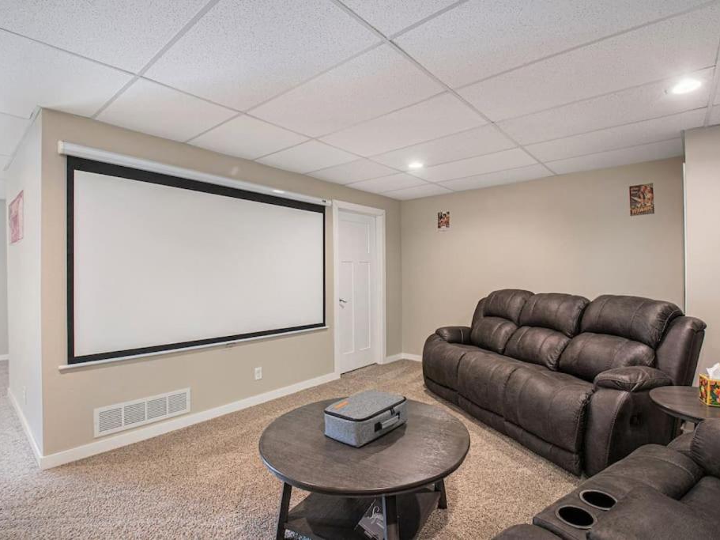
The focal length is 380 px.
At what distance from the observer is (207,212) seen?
341 centimetres

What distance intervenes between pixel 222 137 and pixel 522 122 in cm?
229

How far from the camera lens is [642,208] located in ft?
11.9

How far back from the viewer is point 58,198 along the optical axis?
8.72 feet

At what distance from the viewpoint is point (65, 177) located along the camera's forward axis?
8.81ft

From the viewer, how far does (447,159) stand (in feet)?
11.8

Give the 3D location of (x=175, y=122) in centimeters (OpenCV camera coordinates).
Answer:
(-131, -105, 280)

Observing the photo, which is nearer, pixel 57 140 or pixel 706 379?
pixel 706 379

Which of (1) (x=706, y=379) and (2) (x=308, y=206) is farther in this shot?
(2) (x=308, y=206)

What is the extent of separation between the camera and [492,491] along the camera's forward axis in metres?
2.19

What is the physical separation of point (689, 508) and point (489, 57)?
194 centimetres

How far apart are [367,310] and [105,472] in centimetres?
330

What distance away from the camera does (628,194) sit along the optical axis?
12.2 feet

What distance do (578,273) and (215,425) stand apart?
3.85 metres

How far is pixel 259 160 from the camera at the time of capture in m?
3.70

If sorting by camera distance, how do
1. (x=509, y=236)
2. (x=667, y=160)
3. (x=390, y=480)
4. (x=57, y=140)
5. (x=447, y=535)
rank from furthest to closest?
(x=509, y=236) → (x=667, y=160) → (x=57, y=140) → (x=447, y=535) → (x=390, y=480)

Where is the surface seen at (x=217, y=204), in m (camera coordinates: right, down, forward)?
(-1.26, -0.59, 3.48)

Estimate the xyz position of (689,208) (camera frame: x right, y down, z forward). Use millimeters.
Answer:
(2471, -463, 2762)

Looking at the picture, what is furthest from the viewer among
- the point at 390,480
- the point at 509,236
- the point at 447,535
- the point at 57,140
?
the point at 509,236

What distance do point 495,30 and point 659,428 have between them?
2.42 meters

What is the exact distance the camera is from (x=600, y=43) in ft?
5.71

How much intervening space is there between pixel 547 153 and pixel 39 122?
12.8ft

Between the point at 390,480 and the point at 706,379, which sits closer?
the point at 390,480
